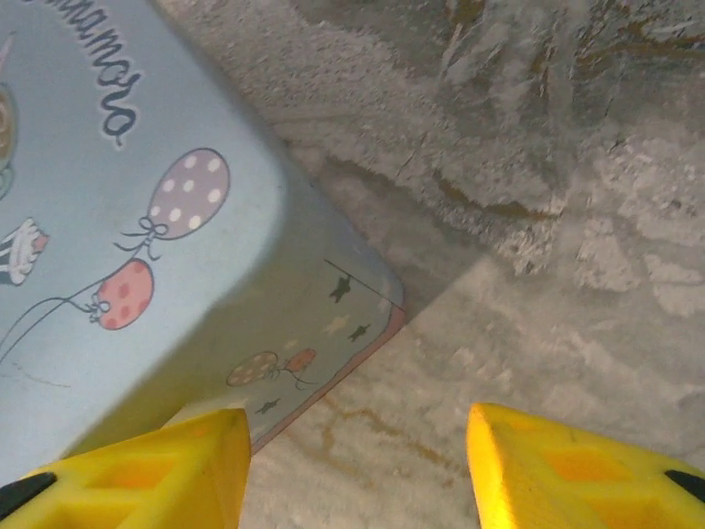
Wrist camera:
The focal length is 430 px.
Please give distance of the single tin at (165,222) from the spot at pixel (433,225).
Roughly 8.4 cm.
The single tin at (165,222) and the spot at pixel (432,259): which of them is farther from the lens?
The spot at pixel (432,259) is more distant.
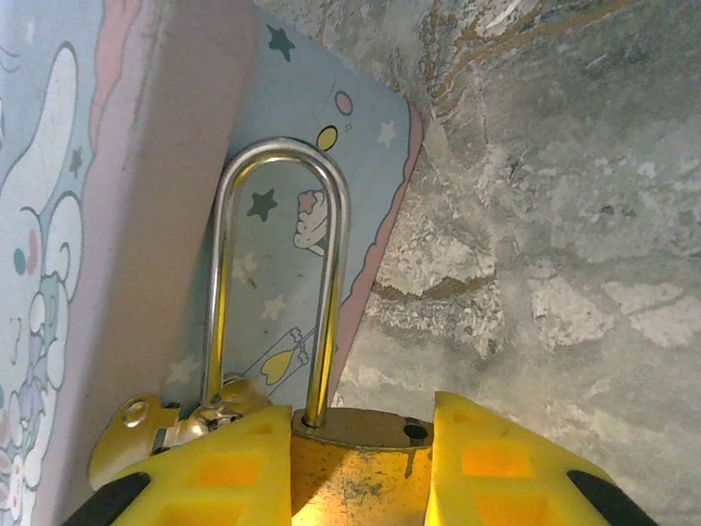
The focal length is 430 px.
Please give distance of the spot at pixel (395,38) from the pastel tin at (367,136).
Roughly 4.3 cm.
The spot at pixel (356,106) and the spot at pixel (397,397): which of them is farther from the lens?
The spot at pixel (397,397) is more distant.
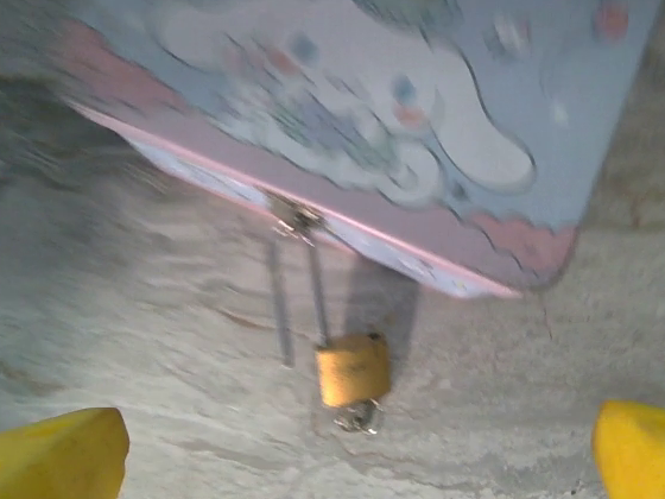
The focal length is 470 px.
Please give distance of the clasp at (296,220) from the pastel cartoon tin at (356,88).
Roughly 5.5 cm.
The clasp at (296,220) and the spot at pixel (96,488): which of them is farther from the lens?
The clasp at (296,220) is more distant.
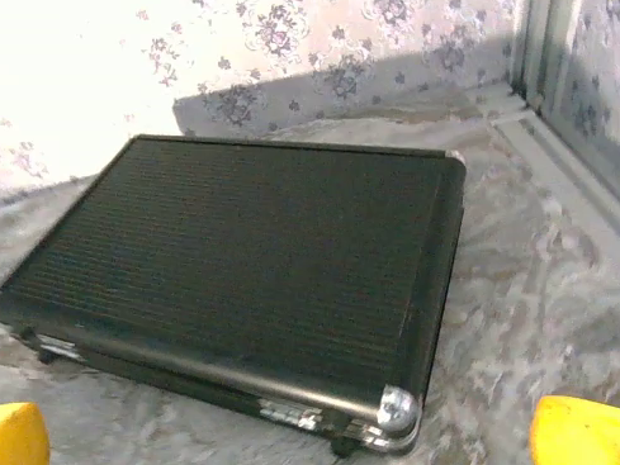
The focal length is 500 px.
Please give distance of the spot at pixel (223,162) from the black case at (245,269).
Roughly 11.8 cm.
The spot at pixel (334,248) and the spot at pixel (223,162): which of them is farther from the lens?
The spot at pixel (223,162) is more distant.
